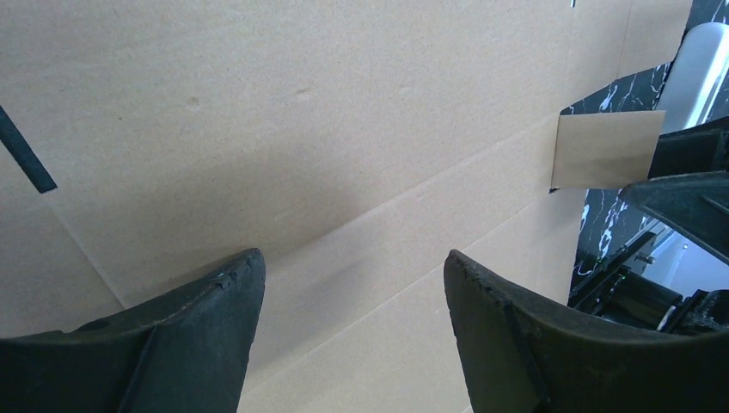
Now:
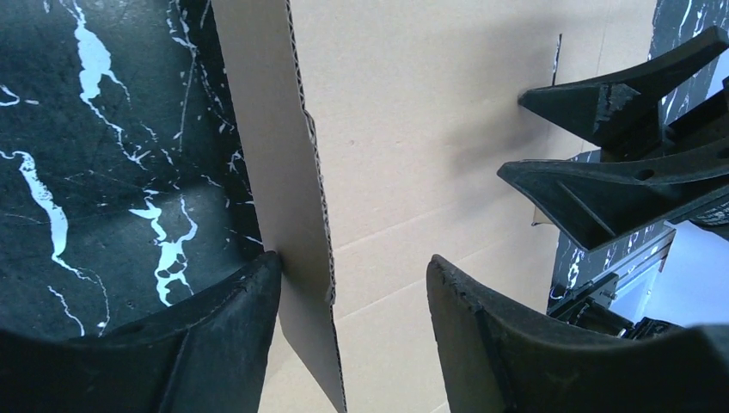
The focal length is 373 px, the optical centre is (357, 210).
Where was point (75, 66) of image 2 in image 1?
out of view
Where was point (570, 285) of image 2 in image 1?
[601, 255]
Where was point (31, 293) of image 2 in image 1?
out of view
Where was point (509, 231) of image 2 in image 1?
[523, 203]
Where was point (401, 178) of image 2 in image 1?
[333, 143]
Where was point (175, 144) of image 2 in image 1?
out of view
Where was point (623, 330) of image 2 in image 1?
[670, 307]
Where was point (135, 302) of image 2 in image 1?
out of view
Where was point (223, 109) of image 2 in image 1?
out of view
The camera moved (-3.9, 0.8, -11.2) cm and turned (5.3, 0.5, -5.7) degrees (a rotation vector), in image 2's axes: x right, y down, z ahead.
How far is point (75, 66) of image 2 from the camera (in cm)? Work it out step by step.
Match in image 1: out of view, so can't triangulate
Estimated depth ≈ 14.8 cm
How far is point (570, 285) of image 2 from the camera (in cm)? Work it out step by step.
Match in image 1: (601, 255)
Lens distortion: small
With the camera's turn undone = (601, 255) rotated by (-5.3, -0.5, 5.7) degrees = (593, 314)
Parallax in y = 314 - 285 = 29 px
Pixels from centre = 314 - 210 = 104 px
Depth = (focal length · move down - pixels from centre · move ahead) / parallax = (373 · 0.8 - 104 · (-11.2)) / 29 = (298.4 - (-1164.8)) / 29 = 1463.2 / 29 = 50.5 cm
